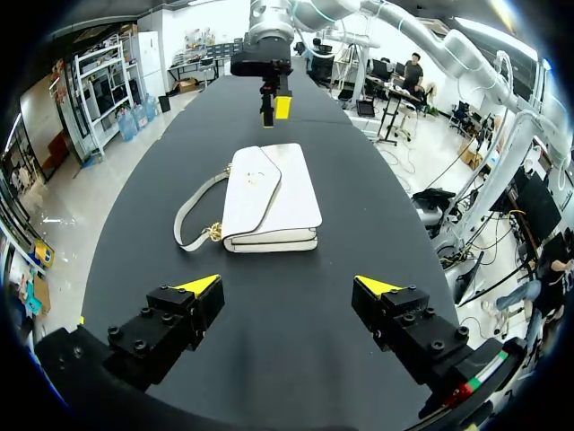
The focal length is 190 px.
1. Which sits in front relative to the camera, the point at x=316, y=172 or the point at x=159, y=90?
the point at x=316, y=172
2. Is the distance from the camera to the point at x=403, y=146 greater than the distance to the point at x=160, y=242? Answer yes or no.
yes
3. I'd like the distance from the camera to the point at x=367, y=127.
~1.88 meters
